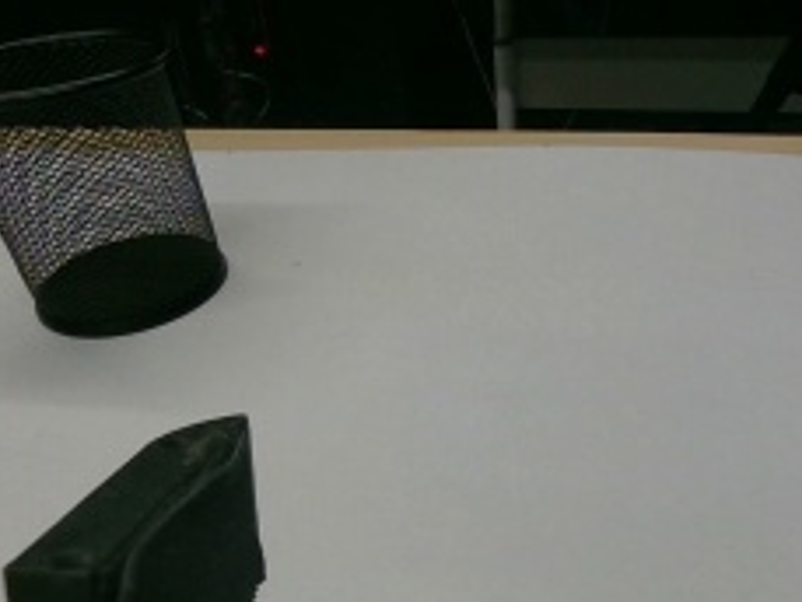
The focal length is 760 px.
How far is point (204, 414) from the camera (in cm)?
27.1
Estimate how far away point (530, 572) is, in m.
0.208
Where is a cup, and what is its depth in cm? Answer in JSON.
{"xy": [54, 103], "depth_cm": 25.8}
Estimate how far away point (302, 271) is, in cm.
34.8
